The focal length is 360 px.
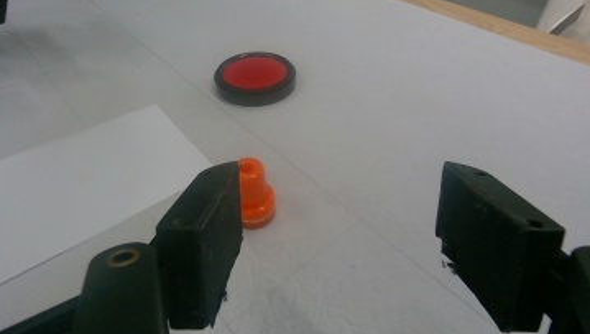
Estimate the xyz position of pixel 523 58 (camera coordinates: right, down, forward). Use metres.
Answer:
(0.225, -0.107, 0.341)

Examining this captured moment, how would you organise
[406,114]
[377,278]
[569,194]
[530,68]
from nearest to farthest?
[377,278] → [569,194] → [406,114] → [530,68]

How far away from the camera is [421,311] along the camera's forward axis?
0.556 feet

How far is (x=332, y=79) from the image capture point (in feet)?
1.04

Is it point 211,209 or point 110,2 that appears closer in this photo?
point 211,209

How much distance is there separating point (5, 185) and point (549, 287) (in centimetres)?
28.9

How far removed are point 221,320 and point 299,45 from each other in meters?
0.28

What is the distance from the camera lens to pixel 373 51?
355 mm

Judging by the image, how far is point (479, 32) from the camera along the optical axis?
0.38 m

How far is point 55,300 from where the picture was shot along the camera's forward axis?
0.18 meters

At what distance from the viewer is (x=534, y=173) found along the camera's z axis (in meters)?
0.23

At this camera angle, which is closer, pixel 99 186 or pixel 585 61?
pixel 99 186

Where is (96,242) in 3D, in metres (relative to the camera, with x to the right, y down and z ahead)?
(-0.110, 0.042, 0.202)

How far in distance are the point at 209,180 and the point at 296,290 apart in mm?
108

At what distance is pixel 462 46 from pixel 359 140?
19.1 cm

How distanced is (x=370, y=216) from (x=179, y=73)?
0.23 meters

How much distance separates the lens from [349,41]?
37.1cm

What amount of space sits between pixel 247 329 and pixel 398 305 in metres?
0.07

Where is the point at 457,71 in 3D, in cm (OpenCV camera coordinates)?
(15.1, -8.8, 32.4)

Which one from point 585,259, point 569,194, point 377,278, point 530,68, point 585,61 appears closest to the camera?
point 585,259

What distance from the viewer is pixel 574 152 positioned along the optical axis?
24.7 centimetres

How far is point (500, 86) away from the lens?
30.7 centimetres

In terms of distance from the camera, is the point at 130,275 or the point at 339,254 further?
the point at 339,254
